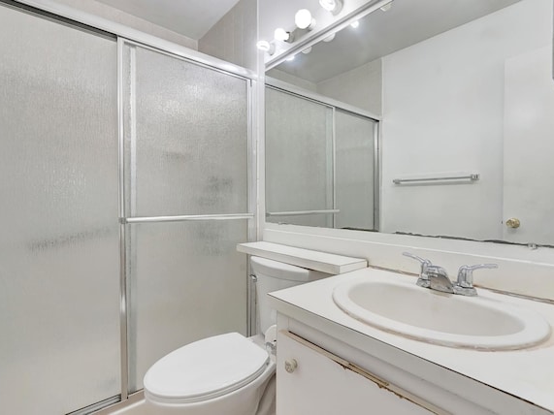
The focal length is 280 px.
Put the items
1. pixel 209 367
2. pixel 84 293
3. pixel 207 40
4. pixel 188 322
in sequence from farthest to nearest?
pixel 207 40 > pixel 188 322 > pixel 84 293 > pixel 209 367

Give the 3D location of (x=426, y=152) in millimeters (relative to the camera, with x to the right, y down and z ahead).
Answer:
(569, -209, 1083)

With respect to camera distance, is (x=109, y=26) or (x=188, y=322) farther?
(x=188, y=322)

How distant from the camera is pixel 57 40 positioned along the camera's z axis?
1182 millimetres

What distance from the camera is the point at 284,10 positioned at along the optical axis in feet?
5.30

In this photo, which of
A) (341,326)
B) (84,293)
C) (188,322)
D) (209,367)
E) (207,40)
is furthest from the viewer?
(207,40)

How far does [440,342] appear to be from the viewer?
1.79ft

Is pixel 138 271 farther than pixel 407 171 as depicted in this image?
Yes

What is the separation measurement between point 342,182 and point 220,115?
33.1 inches

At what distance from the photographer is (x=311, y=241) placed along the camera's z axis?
1438 millimetres

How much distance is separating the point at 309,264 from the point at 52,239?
3.61 ft

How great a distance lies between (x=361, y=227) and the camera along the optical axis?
1277 mm

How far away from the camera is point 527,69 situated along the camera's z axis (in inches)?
33.7

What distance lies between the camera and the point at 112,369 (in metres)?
1.33

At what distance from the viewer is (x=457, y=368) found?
1.56 feet

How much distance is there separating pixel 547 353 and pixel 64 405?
170 centimetres

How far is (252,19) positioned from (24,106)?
1.39 m

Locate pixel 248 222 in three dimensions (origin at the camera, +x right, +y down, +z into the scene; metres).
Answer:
(-0.19, 0.10, 1.84)

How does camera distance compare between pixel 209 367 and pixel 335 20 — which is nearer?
pixel 209 367

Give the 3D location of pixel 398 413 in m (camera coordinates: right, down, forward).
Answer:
(0.23, 0.39, 0.54)

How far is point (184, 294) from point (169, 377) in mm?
596

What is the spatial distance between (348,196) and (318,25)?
2.93ft

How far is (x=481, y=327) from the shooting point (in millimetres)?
754
